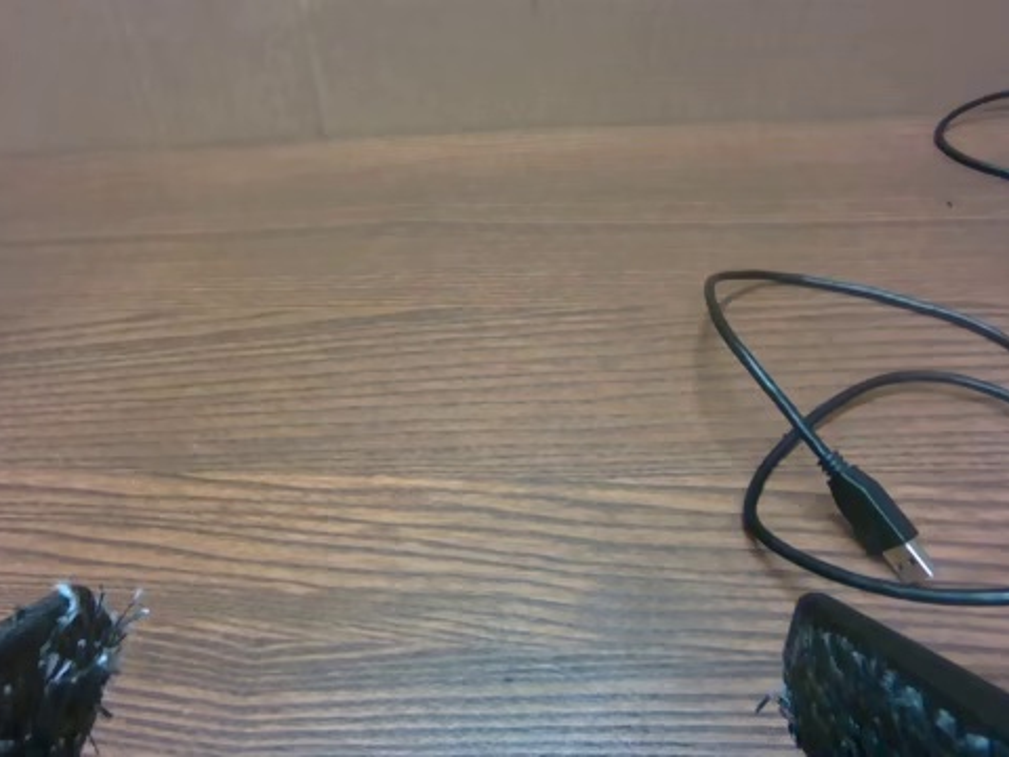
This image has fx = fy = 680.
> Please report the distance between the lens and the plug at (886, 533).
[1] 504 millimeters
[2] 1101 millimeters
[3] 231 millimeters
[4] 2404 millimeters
[3]
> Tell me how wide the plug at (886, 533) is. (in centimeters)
1.8 centimeters
